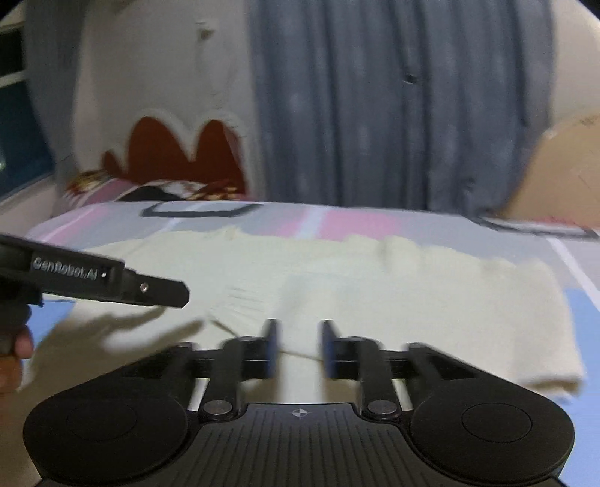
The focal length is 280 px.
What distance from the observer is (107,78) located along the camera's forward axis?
1289 mm

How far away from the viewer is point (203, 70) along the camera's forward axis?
1134 millimetres

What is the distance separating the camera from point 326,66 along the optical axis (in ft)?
2.977

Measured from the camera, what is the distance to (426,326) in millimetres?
168

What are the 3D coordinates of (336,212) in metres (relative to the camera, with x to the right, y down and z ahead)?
(0.042, -0.065, 0.347)

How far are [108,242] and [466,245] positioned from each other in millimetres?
494

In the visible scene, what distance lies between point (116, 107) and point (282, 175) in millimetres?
1346

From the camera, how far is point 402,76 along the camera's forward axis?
875mm

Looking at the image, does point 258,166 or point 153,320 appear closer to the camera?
point 153,320

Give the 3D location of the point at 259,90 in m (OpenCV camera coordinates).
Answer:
(-0.189, -0.756, 1.043)

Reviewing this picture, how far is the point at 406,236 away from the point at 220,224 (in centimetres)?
23.4

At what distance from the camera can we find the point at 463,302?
0.180 metres

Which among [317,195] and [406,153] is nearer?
[406,153]

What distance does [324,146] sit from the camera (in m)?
1.081

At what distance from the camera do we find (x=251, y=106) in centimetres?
116.4

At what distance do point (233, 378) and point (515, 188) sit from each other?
3.993 ft

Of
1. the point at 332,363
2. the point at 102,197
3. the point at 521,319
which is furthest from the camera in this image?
the point at 102,197

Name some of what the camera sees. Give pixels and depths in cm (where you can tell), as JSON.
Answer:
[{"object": "bed sheet", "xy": [338, 221], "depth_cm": 32.2}, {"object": "ribbed cuff", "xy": [240, 304]}]
